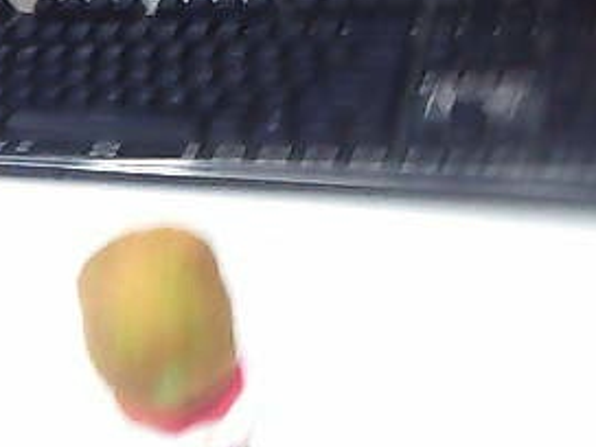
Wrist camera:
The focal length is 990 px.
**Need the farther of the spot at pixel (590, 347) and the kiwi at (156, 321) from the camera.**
spot at pixel (590, 347)

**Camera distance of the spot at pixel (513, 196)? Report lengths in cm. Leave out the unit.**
46.9

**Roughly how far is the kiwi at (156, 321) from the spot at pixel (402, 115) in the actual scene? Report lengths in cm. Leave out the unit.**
21.2

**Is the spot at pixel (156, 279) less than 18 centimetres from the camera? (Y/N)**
N.

